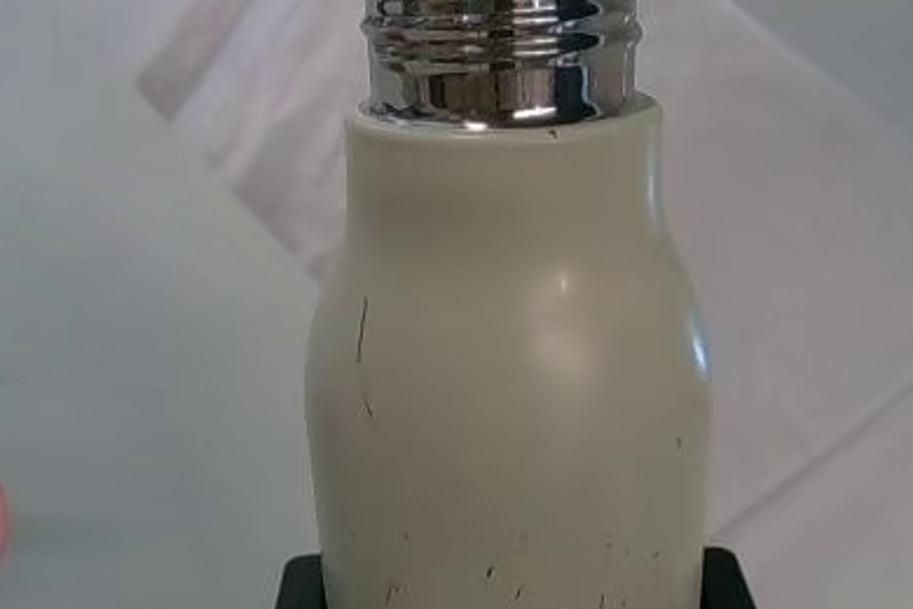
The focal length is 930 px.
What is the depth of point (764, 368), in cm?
56.3
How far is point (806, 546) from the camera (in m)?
0.555
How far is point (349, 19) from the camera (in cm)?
69.0
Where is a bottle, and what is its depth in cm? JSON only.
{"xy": [506, 352], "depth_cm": 12.9}
